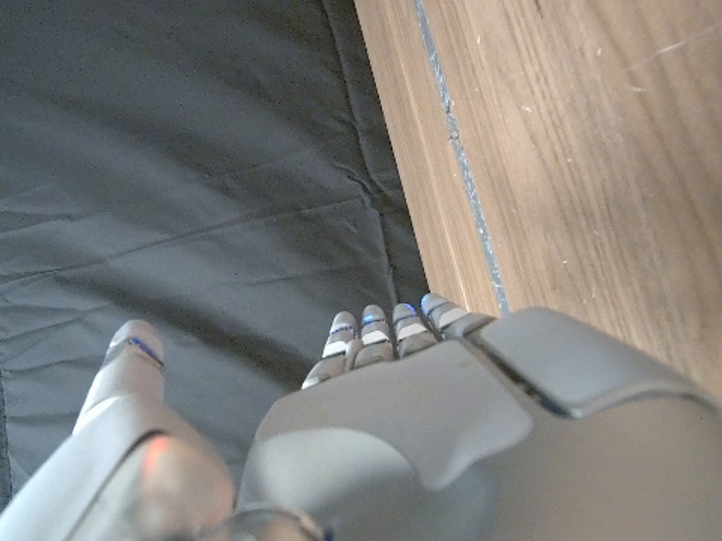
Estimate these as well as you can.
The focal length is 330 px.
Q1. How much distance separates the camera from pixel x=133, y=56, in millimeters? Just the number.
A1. 627

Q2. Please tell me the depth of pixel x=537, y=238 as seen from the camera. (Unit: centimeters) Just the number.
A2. 22.1

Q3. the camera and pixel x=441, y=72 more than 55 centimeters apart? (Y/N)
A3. N

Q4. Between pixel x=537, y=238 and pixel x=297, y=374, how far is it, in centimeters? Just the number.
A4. 46.4

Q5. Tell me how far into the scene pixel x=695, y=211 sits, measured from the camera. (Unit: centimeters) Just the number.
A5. 12.8

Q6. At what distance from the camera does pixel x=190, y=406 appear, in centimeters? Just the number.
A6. 57.0

